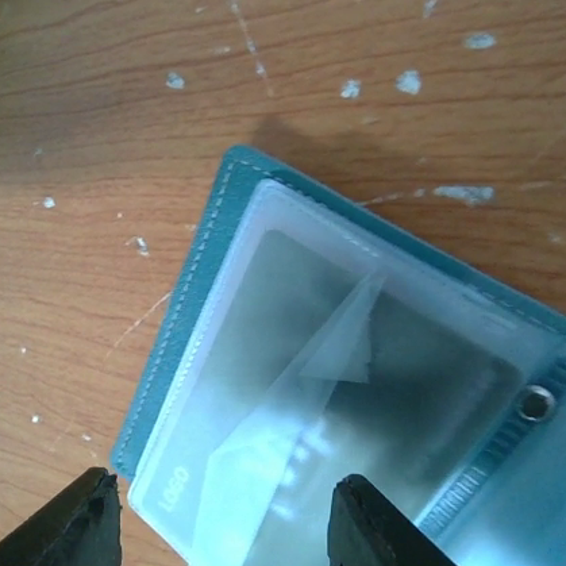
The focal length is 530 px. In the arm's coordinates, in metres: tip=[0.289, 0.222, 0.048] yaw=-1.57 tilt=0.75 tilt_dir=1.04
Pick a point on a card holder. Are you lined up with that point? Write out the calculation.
Card holder: at (328, 349)
Going straight down, the gripper lands at: (295, 455)
Offset right in the image: about 0.009 m
Offset up in the image: about 0.024 m
Image right, in the arm's axes = (cos(yaw), sin(yaw)) = (cos(-1.57), sin(-1.57)) = (0.001, -1.000)
Image up, in the arm's axes = (-sin(yaw), cos(yaw)) = (1.000, 0.001)
Move = offset right * image right + offset up * image up = 0.009 * (0.001, -1.000) + 0.024 * (1.000, 0.001) = (0.024, -0.009) m
Goal = tip + move = (0.289, 0.222) + (0.024, -0.009) = (0.313, 0.213) m
Length of the move = sqrt(0.024^2 + (-0.009)^2) = 0.026 m
Lined up (within 0.02 m)? 0.026 >= 0.02, so no
